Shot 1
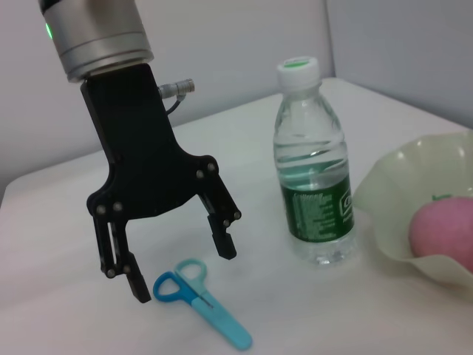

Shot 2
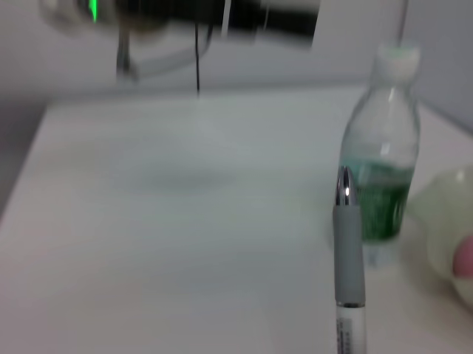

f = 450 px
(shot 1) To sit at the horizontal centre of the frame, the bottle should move left.
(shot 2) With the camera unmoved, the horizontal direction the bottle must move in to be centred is left.
